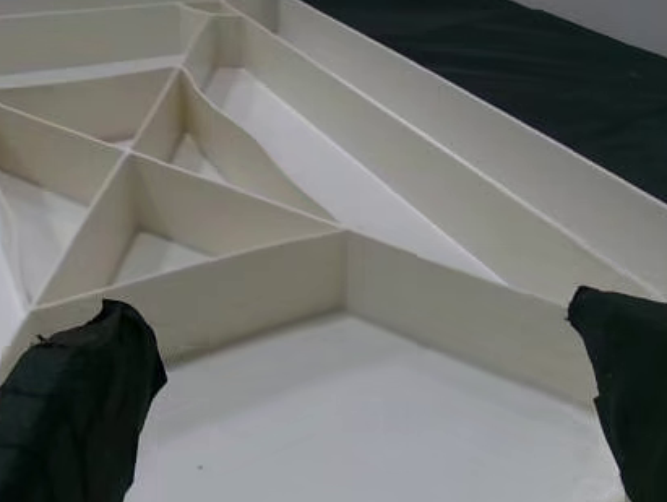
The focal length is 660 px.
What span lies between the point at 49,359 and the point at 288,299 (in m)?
0.146

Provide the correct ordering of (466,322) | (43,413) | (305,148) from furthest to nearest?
(305,148) > (466,322) > (43,413)

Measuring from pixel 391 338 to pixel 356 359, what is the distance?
0.016 metres

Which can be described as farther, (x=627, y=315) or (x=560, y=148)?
(x=560, y=148)

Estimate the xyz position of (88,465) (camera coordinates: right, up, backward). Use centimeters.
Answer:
(-2.7, -2.4, -7.4)

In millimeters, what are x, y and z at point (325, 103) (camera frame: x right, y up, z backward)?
(-4, 76, -350)

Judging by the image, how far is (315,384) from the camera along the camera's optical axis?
202 mm

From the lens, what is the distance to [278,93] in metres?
0.387

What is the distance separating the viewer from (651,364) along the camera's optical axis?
8.3cm

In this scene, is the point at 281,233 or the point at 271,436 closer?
the point at 271,436

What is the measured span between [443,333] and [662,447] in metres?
0.140

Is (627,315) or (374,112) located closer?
(627,315)

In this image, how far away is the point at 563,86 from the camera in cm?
44.3

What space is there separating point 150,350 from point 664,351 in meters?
0.069

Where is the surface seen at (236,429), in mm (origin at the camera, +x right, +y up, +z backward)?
(-27, -50, -185)

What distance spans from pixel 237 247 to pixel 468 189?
94mm

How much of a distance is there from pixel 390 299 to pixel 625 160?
0.632 ft

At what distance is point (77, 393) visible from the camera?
0.073 meters

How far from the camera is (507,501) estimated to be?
0.172 metres

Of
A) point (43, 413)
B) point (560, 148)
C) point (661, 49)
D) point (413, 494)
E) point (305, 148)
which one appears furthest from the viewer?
point (661, 49)

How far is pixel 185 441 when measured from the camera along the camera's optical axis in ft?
0.589

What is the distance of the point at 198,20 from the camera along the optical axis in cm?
40.9

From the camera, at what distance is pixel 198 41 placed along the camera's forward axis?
374 millimetres
